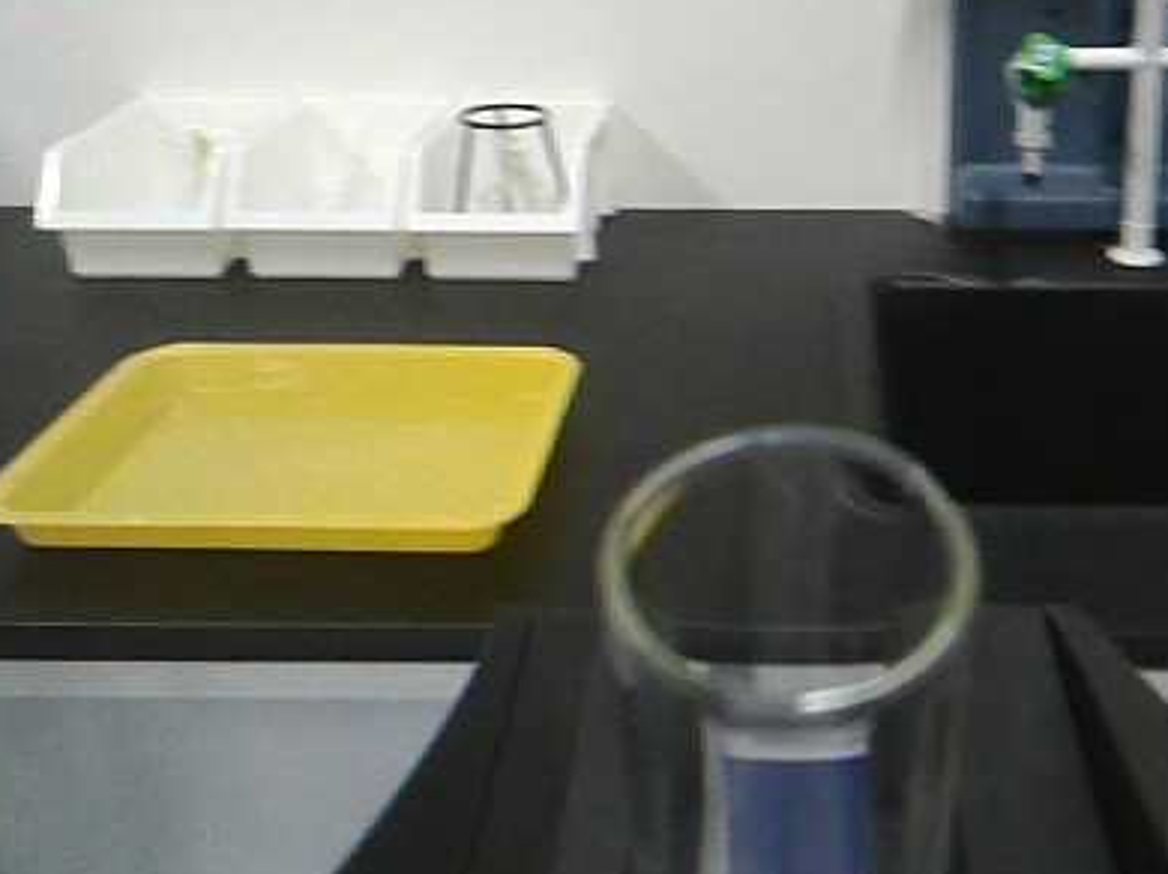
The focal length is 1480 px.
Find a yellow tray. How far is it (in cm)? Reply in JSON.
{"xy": [199, 444], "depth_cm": 102.0}
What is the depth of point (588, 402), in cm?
107.5
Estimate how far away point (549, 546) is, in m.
0.889
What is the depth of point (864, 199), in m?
1.510
